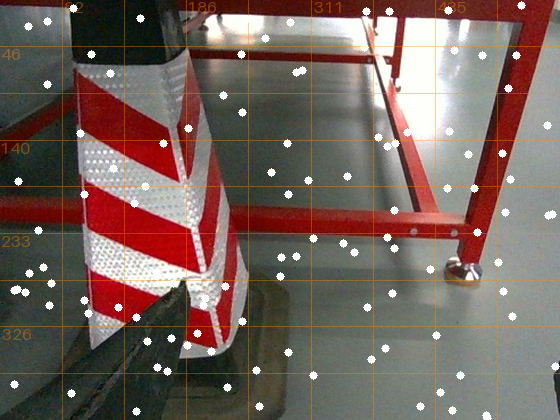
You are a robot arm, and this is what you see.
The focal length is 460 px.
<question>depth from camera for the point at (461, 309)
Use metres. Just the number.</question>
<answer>0.857</answer>
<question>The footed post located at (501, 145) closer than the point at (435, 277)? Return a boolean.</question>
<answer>True</answer>
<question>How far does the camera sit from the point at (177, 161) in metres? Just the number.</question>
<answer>0.534</answer>
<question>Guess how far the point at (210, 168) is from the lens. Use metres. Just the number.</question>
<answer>0.623</answer>
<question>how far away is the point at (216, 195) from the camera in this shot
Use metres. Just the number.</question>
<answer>0.639</answer>
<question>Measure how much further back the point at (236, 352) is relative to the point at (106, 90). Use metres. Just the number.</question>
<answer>0.204</answer>
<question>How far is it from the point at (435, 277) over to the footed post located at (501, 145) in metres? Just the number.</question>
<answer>0.318</answer>
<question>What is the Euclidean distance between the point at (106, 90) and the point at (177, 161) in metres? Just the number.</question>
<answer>0.106</answer>
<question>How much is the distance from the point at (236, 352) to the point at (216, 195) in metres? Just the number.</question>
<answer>0.249</answer>
